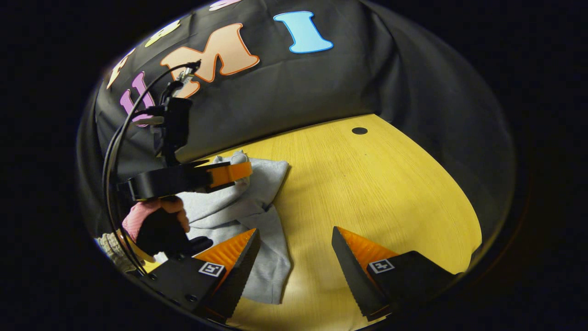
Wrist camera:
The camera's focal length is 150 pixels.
Looking at this photo, is pixel (374,252) farther from the camera than pixel (253,188)?
nope
Farther one, pixel (333,267) or pixel (172,209)?
pixel (333,267)
What is the depth value of pixel (329,101)?
19.6 in
the camera and pixel (330,113) more than 10 in apart?
yep
Looking at this photo, what's the depth of pixel (373,152)?
14.0 in
distance pixel (172,209) and pixel (253,188)
8.7 in
